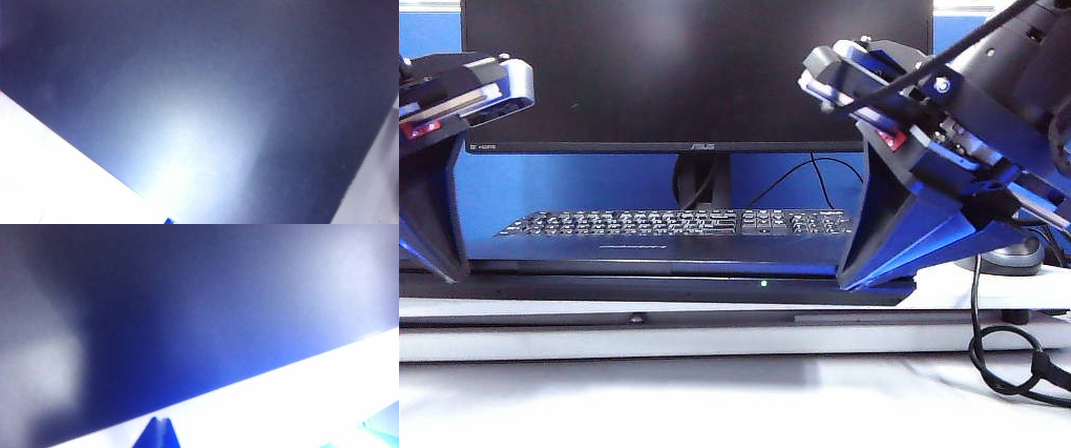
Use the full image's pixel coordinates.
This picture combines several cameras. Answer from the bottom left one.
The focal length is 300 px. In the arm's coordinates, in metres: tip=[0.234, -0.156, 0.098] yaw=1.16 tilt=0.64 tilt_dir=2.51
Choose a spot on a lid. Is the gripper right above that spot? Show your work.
Lid: pixel (171, 271)
Where the gripper would land: (160, 421)
Offset right in the picture ≈ 0.002 m
Offset up in the picture ≈ 0.046 m
Picture right, in the arm's axes = (cos(yaw), sin(yaw)) = (cos(1.16), sin(1.16)) = (0.399, 0.917)
Picture up, in the arm's axes = (-sin(yaw), cos(yaw)) = (-0.917, 0.399)
Move = offset right · picture right + offset up · picture up = 0.002 · (0.399, 0.917) + 0.046 · (-0.917, 0.399) = (-0.041, 0.020) m
Goal = tip + move = (0.234, -0.156) + (-0.041, 0.020) = (0.193, -0.136) m
Length of the move = √((-0.041)² + 0.020²) = 0.046 m
Lined up (within 0.02 m)? 0.046 ≥ 0.02, so no
